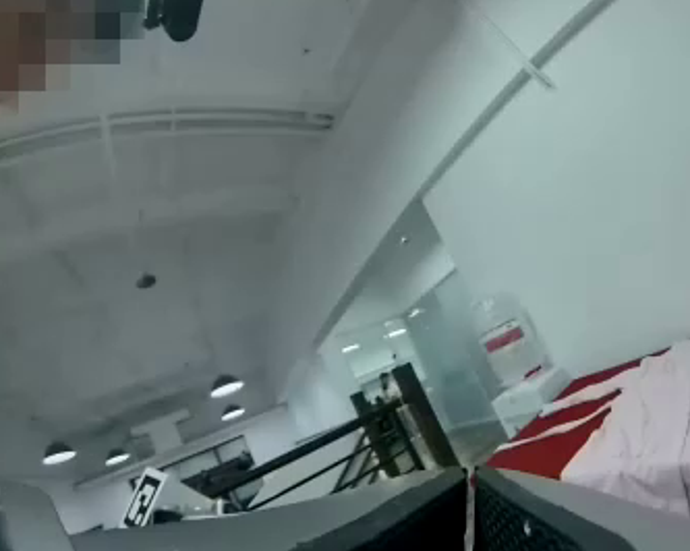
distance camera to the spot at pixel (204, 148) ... 2.972 m
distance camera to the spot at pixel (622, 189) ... 0.859 m
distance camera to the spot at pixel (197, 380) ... 6.229 m
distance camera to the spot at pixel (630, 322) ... 0.865 m
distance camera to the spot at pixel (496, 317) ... 1.263 m
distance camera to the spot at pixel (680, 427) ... 0.314 m
